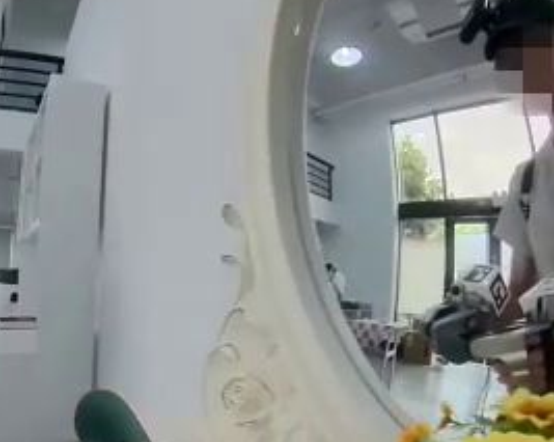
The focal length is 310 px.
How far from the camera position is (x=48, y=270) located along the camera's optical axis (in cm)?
90.9

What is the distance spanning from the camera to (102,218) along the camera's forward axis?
1.09 m

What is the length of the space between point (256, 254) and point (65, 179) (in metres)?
1.02

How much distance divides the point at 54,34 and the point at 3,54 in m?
0.65

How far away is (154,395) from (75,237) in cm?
72.1

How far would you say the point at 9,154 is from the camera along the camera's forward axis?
2.25 meters

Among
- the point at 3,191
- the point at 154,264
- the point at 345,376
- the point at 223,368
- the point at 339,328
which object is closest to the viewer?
the point at 345,376

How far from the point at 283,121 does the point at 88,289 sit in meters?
1.01

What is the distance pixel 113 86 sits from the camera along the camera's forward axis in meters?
1.16

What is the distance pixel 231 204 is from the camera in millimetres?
386

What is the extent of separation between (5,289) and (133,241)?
165.6 cm

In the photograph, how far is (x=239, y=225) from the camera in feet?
1.24

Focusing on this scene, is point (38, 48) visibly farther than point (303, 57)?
Yes

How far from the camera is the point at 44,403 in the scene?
0.80 metres

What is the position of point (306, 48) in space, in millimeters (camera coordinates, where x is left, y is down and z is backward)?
(-47, -205, -397)

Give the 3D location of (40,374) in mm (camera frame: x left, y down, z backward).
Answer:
(815, 555, -813)

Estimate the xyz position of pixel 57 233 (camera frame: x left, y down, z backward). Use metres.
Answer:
(0.779, 0.016, -0.956)

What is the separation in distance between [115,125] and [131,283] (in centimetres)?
64.5

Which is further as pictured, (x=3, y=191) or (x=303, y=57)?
(x=3, y=191)

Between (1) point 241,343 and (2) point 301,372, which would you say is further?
(1) point 241,343

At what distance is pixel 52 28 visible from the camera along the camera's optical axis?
273.7 cm

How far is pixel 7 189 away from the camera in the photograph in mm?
2478

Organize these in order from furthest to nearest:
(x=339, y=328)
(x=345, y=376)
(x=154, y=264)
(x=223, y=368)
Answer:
(x=154, y=264) > (x=223, y=368) > (x=339, y=328) > (x=345, y=376)
